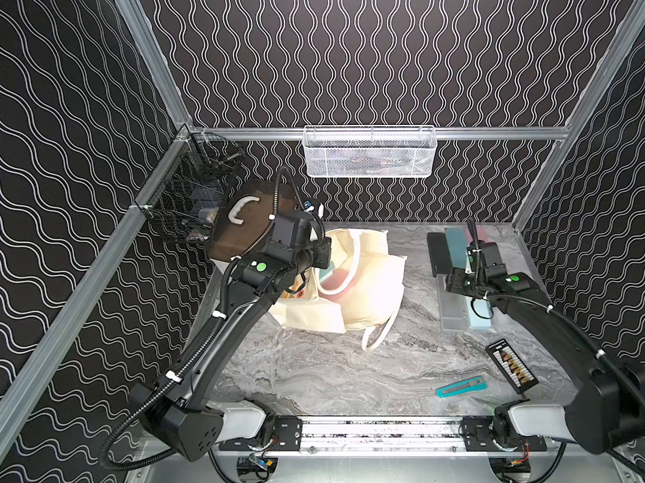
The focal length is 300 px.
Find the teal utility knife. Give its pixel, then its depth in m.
(467, 385), 0.831 m
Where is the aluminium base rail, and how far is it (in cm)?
(333, 432), 76.8 cm
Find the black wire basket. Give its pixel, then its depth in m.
(187, 203), 0.947 m
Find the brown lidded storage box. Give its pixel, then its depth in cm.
(249, 207), 101.3 cm
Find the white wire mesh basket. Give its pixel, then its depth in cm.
(326, 151), 86.4 cm
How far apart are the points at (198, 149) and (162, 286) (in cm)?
44.9
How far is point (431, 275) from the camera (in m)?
1.070
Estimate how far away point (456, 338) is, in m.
0.926
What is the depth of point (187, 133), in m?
0.917
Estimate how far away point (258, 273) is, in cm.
48.0
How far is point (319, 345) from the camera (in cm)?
91.1
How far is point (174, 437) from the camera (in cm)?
37.7
